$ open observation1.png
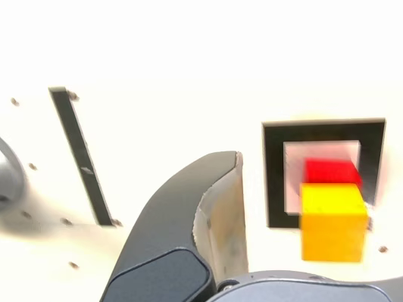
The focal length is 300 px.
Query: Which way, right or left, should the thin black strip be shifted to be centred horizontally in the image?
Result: right
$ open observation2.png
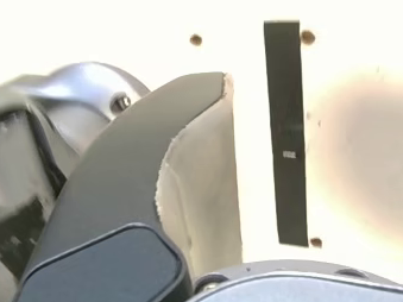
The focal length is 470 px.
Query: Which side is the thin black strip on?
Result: right
